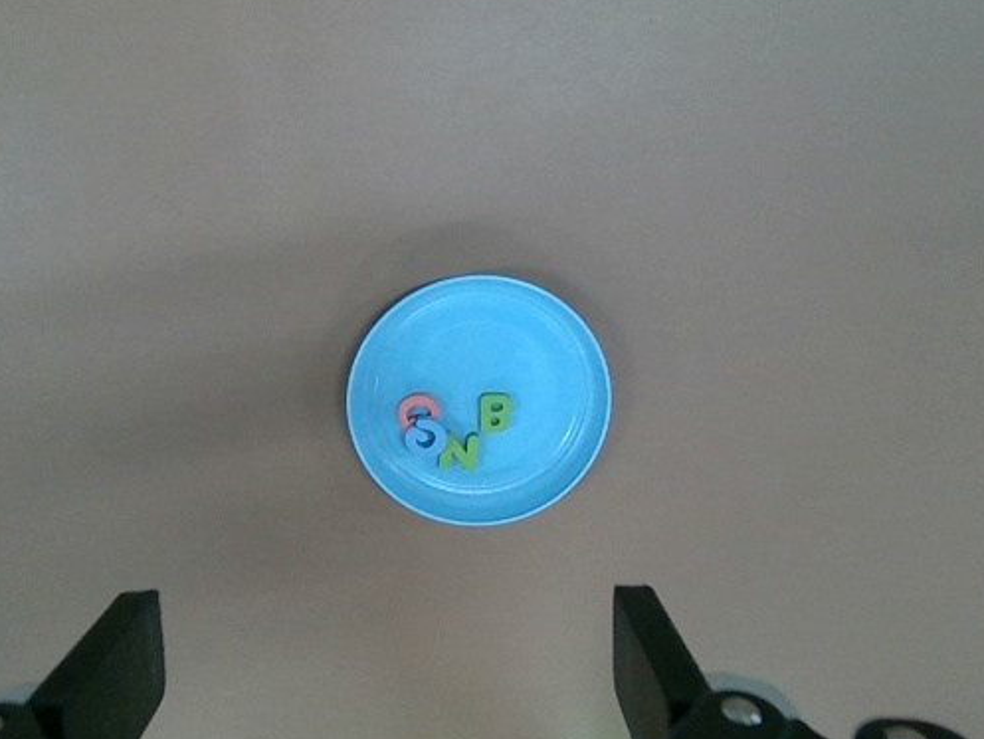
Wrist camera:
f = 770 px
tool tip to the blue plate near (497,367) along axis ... 423 mm
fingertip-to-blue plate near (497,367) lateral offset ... Right by 61 mm
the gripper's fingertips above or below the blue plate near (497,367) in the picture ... Below
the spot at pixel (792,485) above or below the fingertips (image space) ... Above
